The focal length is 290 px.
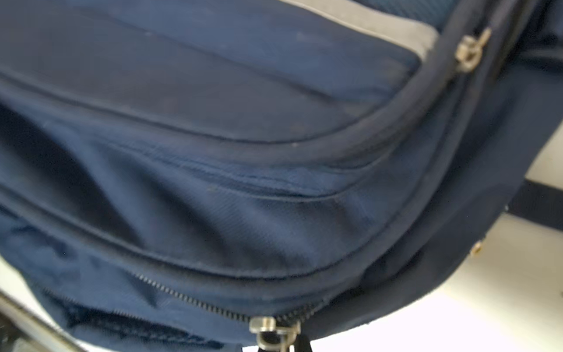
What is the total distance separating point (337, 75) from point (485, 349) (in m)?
0.19

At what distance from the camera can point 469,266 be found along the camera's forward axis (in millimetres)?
183

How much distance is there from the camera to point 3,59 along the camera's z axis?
3.69 inches

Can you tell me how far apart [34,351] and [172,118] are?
12.35 inches

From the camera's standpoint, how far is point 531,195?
175mm

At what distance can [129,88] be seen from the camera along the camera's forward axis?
8.3cm

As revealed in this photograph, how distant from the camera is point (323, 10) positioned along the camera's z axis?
0.08 m

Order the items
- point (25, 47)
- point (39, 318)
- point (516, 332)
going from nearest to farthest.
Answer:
point (25, 47)
point (516, 332)
point (39, 318)

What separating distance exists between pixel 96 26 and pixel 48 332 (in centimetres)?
28.3

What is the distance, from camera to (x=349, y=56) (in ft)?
0.26

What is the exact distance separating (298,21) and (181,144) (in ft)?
0.15

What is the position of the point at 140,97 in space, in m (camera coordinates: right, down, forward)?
(-0.039, -0.020, 0.081)

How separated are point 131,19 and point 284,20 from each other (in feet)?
0.17

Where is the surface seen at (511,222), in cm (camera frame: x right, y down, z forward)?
(14.2, 2.7, 18.0)

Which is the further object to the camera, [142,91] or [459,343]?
[459,343]

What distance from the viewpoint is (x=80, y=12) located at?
0.10m

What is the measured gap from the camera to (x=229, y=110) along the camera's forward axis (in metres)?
0.08

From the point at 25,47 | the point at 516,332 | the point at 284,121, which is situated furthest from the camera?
the point at 516,332

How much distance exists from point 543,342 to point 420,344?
0.07 m

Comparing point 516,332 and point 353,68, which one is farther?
point 516,332

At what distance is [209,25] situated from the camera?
8.9cm

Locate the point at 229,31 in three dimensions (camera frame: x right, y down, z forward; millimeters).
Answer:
(-15, -39, 87)

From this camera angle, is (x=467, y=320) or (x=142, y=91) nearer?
(x=142, y=91)
